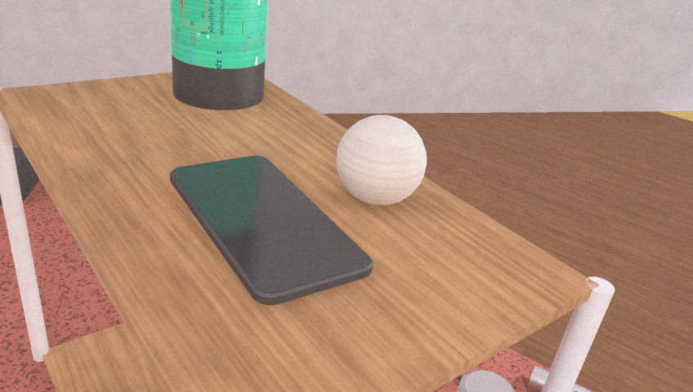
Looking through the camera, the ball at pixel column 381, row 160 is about 376 millimeters away.
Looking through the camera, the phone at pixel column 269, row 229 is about 356 millimeters away.
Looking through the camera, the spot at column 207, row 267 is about 330 millimeters away.
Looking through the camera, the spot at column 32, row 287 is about 618 millimeters away.
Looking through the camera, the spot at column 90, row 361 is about 665 millimeters away.
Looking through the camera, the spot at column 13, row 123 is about 462 millimeters away.
